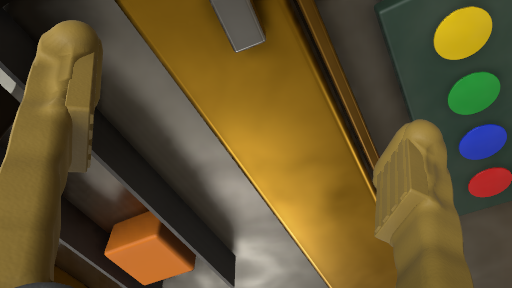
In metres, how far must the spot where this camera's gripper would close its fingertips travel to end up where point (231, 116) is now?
0.076

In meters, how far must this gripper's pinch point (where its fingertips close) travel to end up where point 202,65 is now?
0.066

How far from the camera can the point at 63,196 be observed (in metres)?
0.290

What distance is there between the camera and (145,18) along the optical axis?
17.5 centimetres

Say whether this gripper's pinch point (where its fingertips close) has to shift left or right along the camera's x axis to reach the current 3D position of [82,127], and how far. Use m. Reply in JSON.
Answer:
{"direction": "left", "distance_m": 0.041}

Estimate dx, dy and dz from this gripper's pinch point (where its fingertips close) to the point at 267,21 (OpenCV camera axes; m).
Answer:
(0.006, -0.043, 0.041)

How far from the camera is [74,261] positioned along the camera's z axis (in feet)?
1.124

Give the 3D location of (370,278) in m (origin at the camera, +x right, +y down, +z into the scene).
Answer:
(0.092, 0.109, 0.312)

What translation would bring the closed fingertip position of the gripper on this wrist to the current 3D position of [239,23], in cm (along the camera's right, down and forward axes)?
(-0.6, -3.9, 3.1)

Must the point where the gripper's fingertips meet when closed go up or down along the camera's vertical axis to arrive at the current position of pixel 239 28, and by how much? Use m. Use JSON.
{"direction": "up", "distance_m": 0.037}

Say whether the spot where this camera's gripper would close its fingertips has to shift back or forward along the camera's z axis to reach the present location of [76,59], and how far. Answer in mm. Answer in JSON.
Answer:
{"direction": "back", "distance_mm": 30}

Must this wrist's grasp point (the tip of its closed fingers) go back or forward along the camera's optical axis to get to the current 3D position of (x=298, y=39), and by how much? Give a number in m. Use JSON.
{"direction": "forward", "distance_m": 0.047}

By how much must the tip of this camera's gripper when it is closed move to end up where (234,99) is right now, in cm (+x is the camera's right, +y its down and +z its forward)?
(-1.0, -1.1, 6.8)

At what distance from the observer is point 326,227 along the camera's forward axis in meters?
0.271

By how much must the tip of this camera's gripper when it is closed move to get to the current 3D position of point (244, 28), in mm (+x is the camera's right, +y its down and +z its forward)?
(-4, -37, 33)

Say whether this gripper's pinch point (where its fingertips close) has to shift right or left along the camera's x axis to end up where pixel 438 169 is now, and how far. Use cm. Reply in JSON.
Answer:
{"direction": "right", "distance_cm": 5.8}

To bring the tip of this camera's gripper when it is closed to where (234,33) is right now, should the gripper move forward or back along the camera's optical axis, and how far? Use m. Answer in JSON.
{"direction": "forward", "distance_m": 0.034}

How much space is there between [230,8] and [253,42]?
0.71 inches
